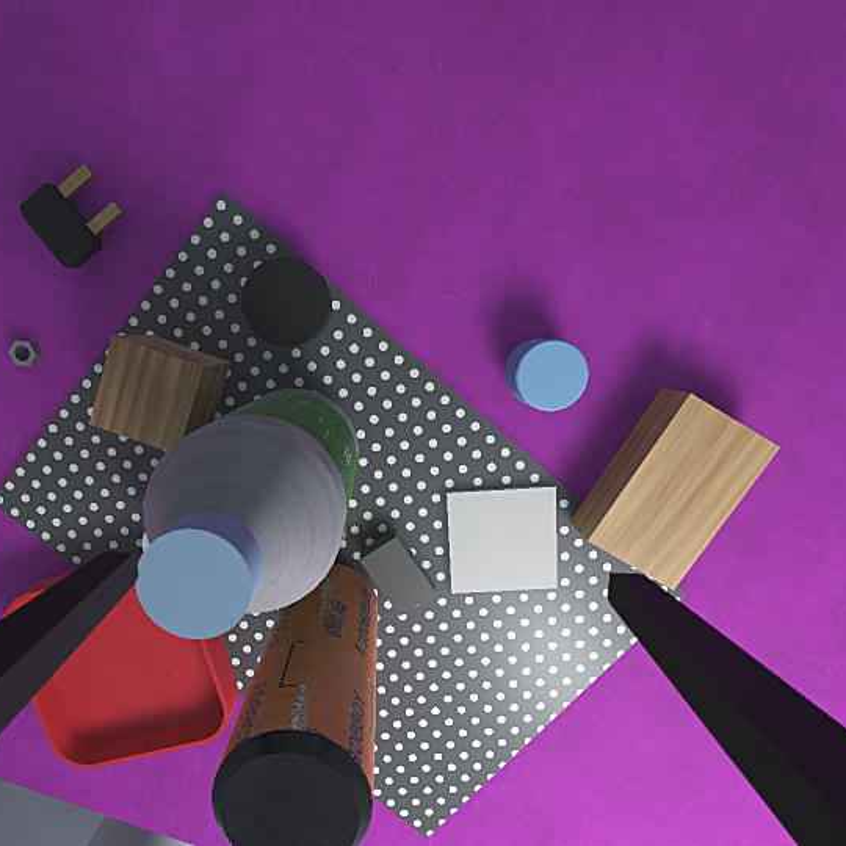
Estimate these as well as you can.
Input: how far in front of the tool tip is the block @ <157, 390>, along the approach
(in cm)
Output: 13.2 centimeters
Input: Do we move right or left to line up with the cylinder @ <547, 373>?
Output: Right
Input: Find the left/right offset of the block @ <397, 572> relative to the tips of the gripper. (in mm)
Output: Right by 11 millimeters
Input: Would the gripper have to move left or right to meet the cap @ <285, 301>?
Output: Left
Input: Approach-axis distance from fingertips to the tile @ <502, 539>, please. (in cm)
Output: 16.8 centimeters
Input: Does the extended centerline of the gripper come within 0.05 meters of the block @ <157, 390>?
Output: No
